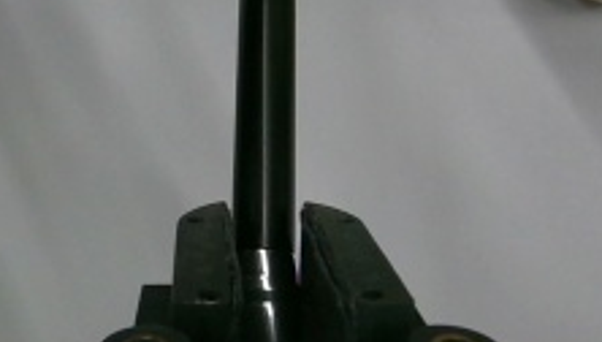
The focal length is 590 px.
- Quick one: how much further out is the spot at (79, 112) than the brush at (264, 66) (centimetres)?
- 10.0 cm
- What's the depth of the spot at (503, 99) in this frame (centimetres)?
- 21.2 cm
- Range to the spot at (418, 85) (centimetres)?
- 21.1 cm
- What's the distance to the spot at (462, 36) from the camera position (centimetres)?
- 21.8 cm
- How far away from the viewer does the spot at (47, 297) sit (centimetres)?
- 17.6 cm
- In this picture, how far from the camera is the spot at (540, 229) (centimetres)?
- 20.0 cm
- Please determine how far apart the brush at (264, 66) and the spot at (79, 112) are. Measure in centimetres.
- 12.2 cm
